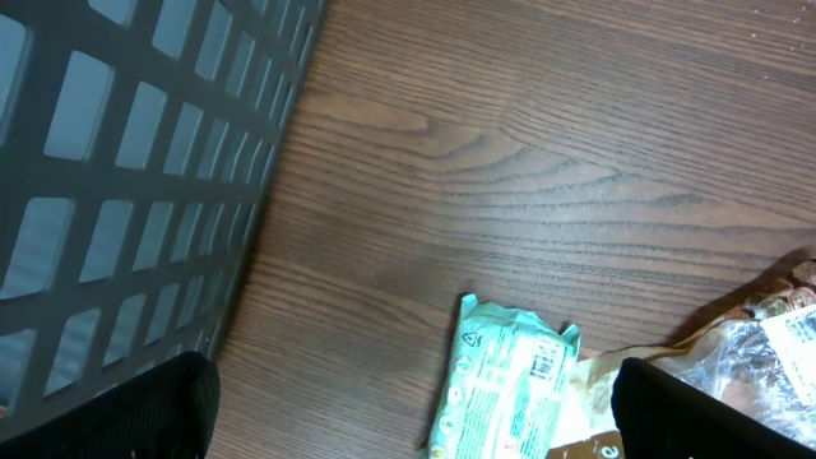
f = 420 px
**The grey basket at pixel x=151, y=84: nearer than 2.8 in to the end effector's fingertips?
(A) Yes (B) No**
B

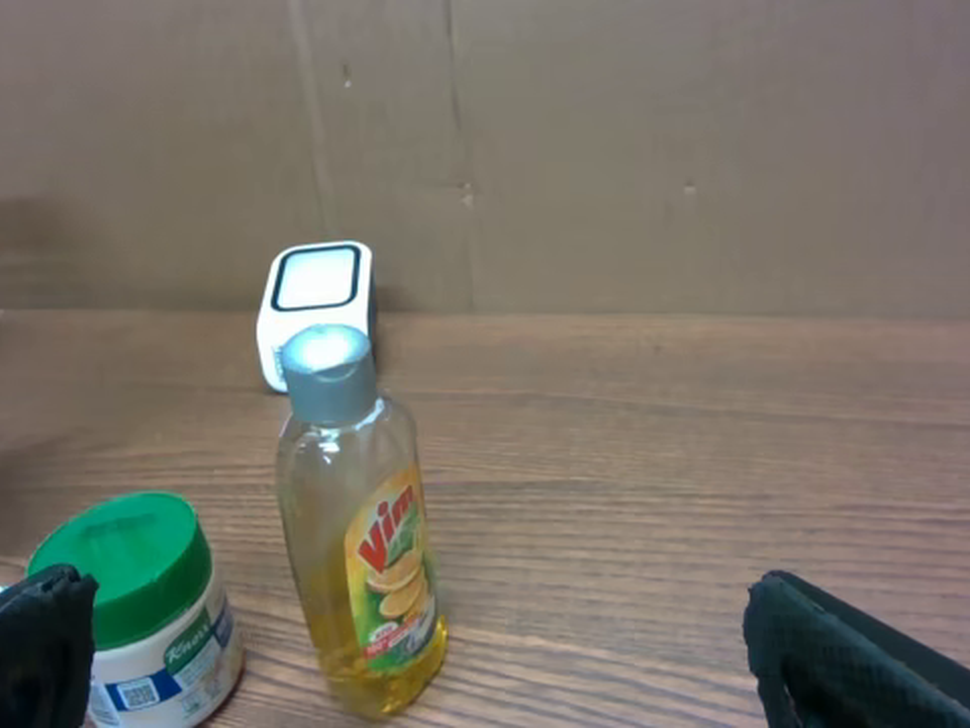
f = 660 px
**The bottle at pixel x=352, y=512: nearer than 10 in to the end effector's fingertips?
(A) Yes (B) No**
A

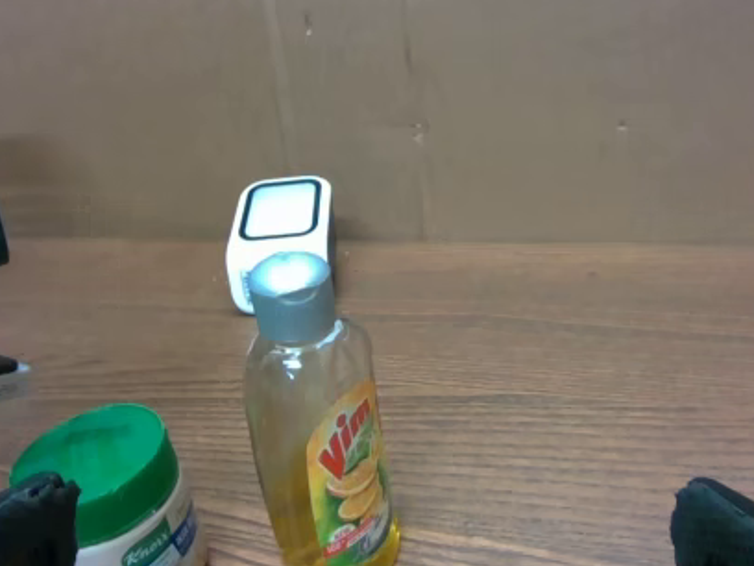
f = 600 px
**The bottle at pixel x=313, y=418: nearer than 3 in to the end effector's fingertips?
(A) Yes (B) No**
B

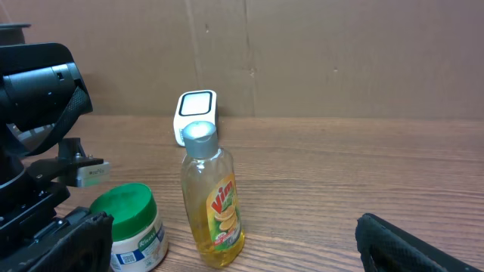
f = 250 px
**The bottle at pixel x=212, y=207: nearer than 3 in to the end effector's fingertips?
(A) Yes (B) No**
B

